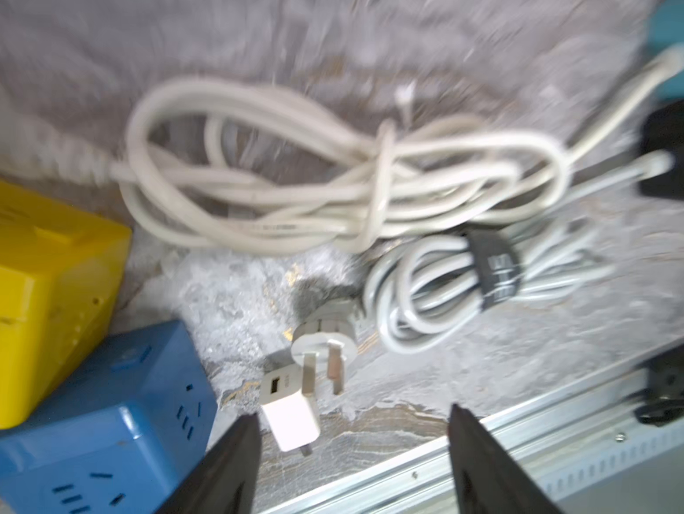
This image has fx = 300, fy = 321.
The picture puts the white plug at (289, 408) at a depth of 6.4 inches.
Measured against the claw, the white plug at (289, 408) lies left.
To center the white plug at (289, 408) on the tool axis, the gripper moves 1.4 inches left and 2.2 inches down.
